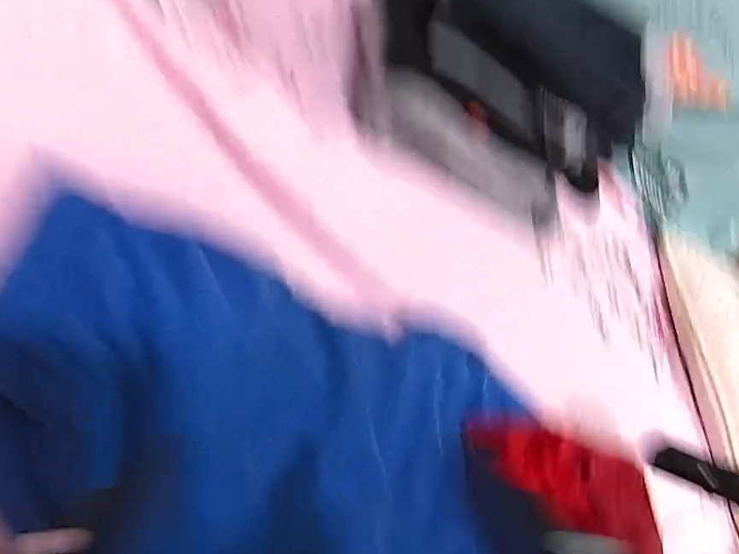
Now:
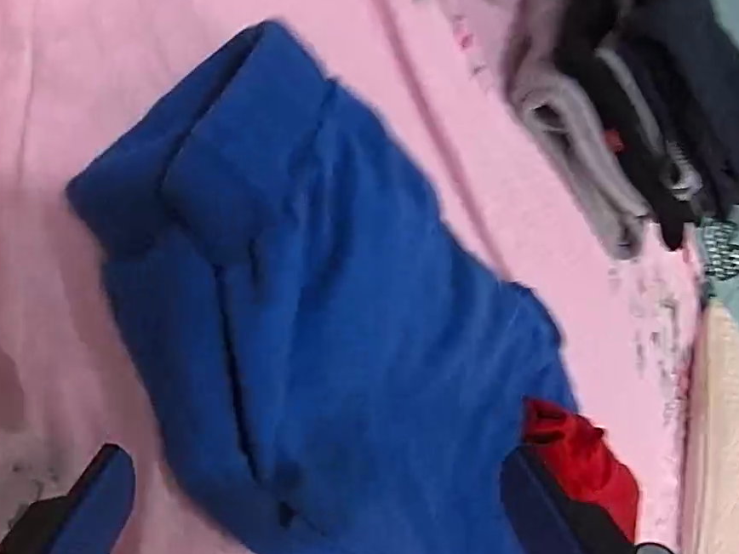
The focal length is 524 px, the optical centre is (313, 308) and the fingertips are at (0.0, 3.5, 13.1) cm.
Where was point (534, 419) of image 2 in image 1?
[471, 449]
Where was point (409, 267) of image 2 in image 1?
[249, 364]
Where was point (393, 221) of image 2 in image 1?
[211, 327]
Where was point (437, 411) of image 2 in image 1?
[350, 487]
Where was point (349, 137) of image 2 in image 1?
[133, 262]
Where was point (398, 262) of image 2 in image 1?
[235, 363]
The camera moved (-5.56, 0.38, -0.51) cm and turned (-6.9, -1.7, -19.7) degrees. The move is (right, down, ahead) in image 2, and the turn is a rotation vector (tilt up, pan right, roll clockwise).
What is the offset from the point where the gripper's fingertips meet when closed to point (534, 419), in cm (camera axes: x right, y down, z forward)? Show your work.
Match in image 1: (471, 449)
Lens distortion: too large to triangulate
Depth ≈ 27.3 cm
Right of the camera ≈ 12.5 cm
Down from the camera ≈ 6.2 cm
Offset = (right, down, depth) - fingertips = (12.5, 6.2, 27.3) - (0.0, 3.5, 13.1) = (12.5, 2.7, 14.2) cm
Would the fingertips close on that exact spot? no
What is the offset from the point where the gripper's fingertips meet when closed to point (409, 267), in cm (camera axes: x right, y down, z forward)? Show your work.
Match in image 1: (249, 364)
Lens distortion: small
With the camera's turn undone = (249, 364) rotated by (6.9, 1.7, 19.7) degrees = (260, 280)
Shift in x = 260 - 409 = -149 px
Pixels from centre = 260 - 313 = -53 px
Depth = (focal length × move right - pixels from centre × move ahead) / shift = (524 × (-5.56) - (-53) × (-0.51)) / (-149) = (-2913.44 - 27.03) / (-149) = -2940.47 / (-149) = 19.7 cm
Right of the camera = (x - centre x) × depth / focal length = (409 - 313) × 19.7 / 524 = 3.6 cm
Down from the camera = (y - centre y) × depth / focal length = (267 - 308) × 19.7 / 524 = -1.5 cm
Offset = (right, down, depth) - fingertips = (3.6, -1.5, 19.7) - (0.0, 3.5, 13.1) = (3.6, -5.0, 6.6) cm
Would the fingertips close on that exact spot? no
